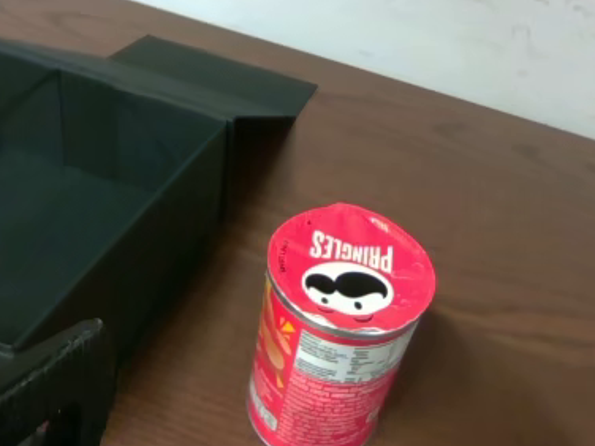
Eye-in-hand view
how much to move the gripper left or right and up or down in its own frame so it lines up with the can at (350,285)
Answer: Go 0.002 meters to the left and 0.045 meters down.
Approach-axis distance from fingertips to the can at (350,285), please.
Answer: 0.081 meters or so.
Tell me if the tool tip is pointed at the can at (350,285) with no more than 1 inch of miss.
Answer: No
